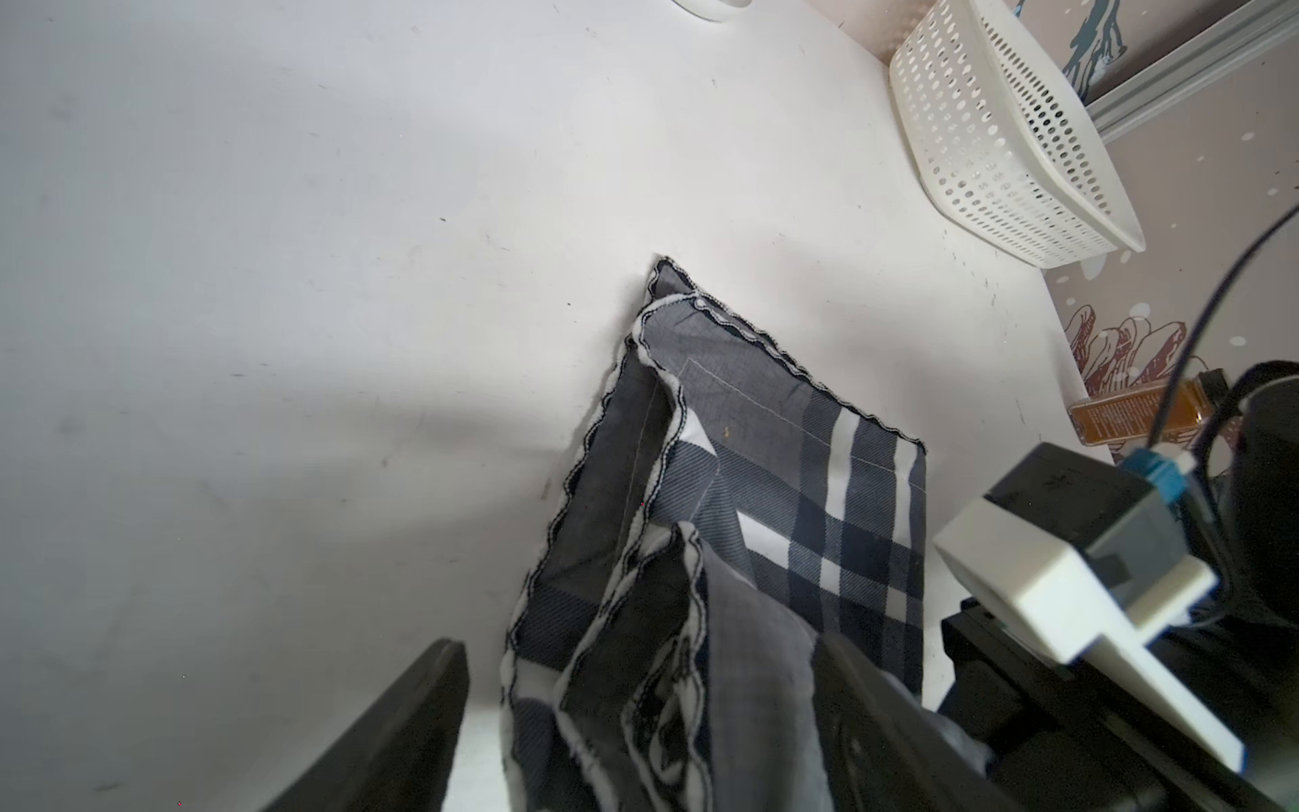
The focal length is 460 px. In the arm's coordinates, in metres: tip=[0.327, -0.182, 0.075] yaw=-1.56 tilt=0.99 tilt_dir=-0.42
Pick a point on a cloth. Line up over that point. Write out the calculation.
Cloth: at (737, 531)
Spot straight below the gripper: (542, 637)
Offset right in the image ≈ 0.080 m
Offset up in the image ≈ 0.034 m
Image right, in the arm's axes = (cos(yaw), sin(yaw)) = (cos(-1.56), sin(-1.56)) = (0.011, -1.000)
Image up, in the arm's axes = (-sin(yaw), cos(yaw)) = (1.000, 0.011)
Move = offset right × image right + offset up × image up = 0.080 × (0.011, -1.000) + 0.034 × (1.000, 0.011) = (0.035, -0.080) m
New position = tip + move = (0.327, -0.182) + (0.035, -0.080) = (0.362, -0.262) m
Length of the move = √(0.035² + (-0.080)²) = 0.087 m
Lined up already (within 0.02 m)? 0.087 ≥ 0.02, so no
